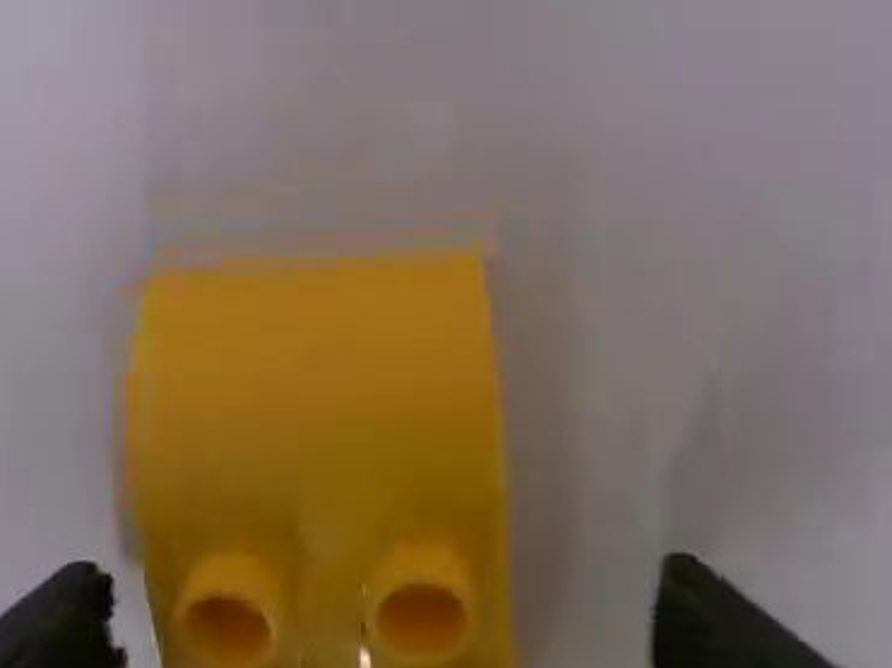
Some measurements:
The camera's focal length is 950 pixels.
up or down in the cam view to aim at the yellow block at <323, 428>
up
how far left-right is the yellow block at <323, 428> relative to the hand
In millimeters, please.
left by 5 mm
